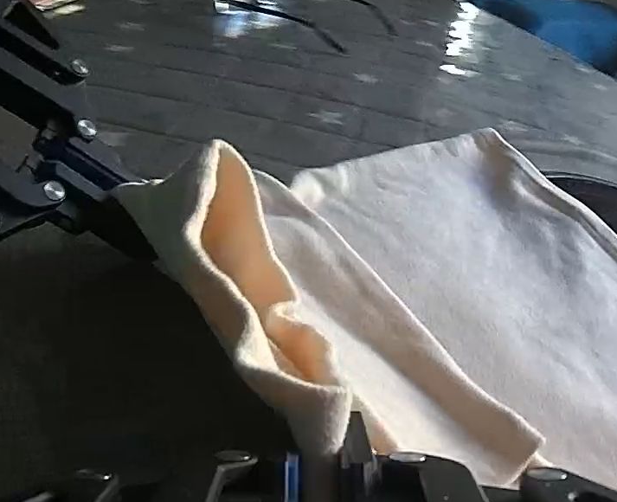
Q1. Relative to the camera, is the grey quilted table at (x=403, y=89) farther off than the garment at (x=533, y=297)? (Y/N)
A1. Y

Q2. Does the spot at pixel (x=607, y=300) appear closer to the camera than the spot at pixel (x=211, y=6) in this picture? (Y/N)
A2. Y

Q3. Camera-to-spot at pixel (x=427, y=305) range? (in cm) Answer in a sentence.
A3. The photo places the spot at pixel (x=427, y=305) at a depth of 30.1 cm.

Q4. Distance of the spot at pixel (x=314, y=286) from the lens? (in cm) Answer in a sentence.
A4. The spot at pixel (x=314, y=286) sits 28.1 cm from the camera.

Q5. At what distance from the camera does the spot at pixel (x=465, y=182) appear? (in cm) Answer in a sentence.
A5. The camera is separated from the spot at pixel (x=465, y=182) by 40.6 cm.

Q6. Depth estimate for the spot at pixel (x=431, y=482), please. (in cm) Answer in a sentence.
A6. The distance from the camera to the spot at pixel (x=431, y=482) comes out to 8.9 cm.

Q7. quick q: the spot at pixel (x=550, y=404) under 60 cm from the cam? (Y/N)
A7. Y

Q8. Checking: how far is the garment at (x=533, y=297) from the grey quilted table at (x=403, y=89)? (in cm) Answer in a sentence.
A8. The garment at (x=533, y=297) and the grey quilted table at (x=403, y=89) sit about 26.0 cm from each other.

